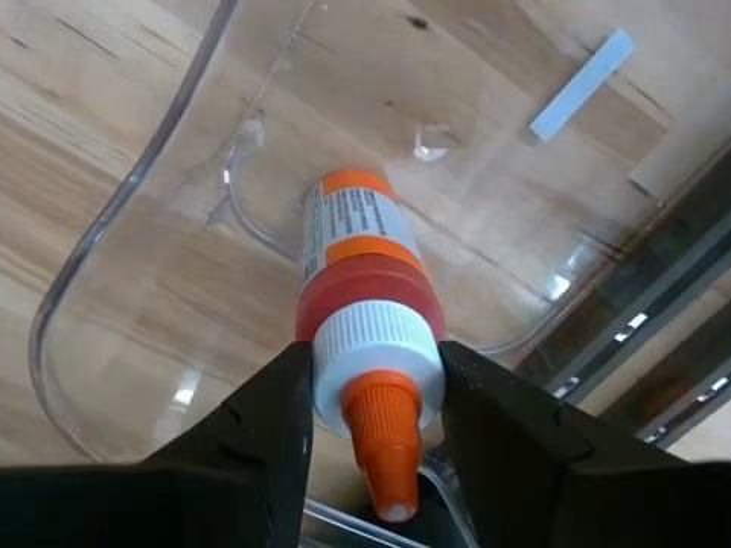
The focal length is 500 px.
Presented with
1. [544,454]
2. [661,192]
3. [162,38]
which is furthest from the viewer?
[661,192]

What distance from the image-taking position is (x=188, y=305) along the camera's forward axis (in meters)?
0.20

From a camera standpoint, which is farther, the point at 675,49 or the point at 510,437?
the point at 675,49

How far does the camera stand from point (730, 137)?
183mm

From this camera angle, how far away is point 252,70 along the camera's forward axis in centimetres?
15.7

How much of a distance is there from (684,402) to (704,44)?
14.4 centimetres

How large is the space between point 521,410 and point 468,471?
0.02 metres

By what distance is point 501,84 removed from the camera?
0.17m

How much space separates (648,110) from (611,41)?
0.03 meters

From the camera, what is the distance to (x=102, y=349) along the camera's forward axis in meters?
0.20

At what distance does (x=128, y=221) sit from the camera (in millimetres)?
177

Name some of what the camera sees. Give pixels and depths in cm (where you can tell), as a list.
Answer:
- bottle (358, 274): 10.7 cm
- dark metal frame rail (687, 280): 19.1 cm
- clear plastic container (130, 242)

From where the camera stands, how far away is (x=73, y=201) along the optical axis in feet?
0.56

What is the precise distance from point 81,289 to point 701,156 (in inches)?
9.43

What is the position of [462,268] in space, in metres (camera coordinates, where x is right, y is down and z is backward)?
(0.038, -0.002, -0.199)

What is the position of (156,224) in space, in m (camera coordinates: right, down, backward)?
(-0.077, -0.018, -0.178)

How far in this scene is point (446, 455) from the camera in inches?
9.26

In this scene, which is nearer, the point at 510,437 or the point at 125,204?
the point at 510,437
